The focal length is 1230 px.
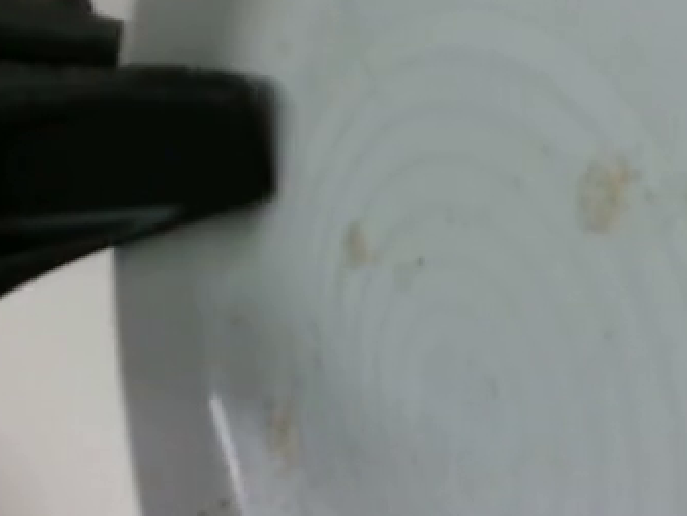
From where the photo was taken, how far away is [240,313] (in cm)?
23.6

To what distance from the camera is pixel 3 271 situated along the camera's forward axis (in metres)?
0.23

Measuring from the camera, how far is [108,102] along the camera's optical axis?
21.4 centimetres

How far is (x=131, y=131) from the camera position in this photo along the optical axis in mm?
217

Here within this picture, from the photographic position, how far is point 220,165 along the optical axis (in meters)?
0.22

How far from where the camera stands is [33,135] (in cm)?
22.0

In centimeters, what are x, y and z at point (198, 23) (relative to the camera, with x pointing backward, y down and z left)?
(-21.1, -3.9, 2.4)

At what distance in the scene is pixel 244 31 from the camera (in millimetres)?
210

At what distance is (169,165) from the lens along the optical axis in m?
0.22

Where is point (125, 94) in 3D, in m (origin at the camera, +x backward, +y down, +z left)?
(-0.214, -0.028, 0.037)

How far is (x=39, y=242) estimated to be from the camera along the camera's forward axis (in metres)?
0.23
